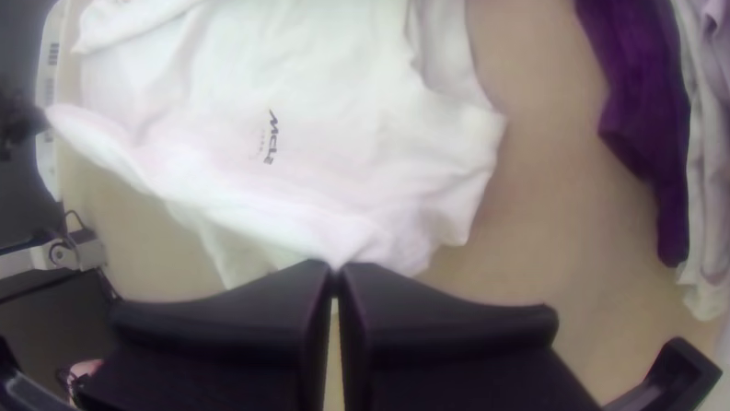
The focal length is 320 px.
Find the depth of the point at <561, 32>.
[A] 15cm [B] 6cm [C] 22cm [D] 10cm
A
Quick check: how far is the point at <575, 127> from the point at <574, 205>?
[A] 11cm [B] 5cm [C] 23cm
B
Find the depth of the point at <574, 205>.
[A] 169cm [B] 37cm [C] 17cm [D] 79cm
C
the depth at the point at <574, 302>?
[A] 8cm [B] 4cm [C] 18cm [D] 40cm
C
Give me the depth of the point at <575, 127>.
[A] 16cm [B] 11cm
A
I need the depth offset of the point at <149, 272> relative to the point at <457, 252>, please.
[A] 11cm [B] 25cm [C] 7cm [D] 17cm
D
